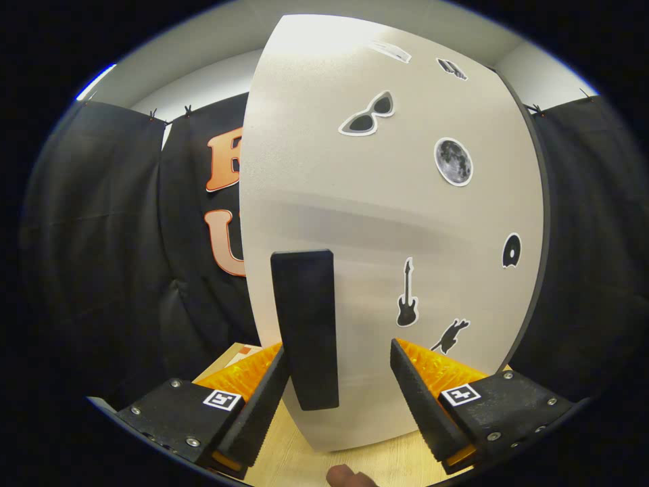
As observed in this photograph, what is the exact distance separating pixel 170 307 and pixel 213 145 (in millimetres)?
826

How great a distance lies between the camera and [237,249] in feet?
2.57

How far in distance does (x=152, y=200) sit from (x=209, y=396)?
1068mm

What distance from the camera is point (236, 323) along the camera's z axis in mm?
868

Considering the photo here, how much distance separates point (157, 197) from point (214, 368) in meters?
0.87

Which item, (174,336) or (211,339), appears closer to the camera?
(174,336)

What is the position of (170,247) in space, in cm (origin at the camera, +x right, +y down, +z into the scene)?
(-68.4, 1.3, 81.2)

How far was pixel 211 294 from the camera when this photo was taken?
871 mm

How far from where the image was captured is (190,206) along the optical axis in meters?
0.82

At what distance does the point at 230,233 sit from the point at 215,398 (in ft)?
2.62

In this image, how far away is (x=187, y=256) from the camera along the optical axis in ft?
2.75

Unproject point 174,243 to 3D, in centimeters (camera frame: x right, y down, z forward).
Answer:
(-66.6, -1.0, 81.8)

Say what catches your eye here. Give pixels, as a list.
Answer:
- black booth cloth [100,236]
- moon [453,161]
- shoe cabinet door [391,223]
- guitar [406,294]

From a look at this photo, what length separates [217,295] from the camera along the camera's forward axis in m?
0.86

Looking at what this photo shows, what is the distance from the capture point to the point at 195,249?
2.745 feet

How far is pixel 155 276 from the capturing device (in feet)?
2.43
